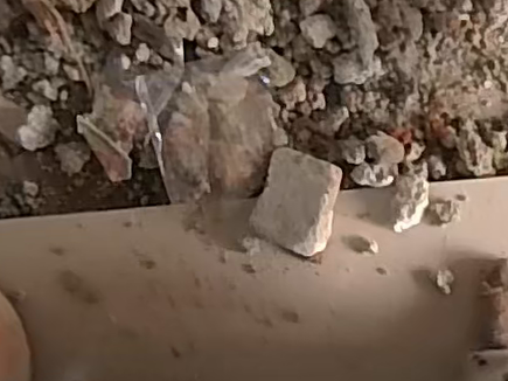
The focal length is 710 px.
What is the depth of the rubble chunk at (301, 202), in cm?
56.6
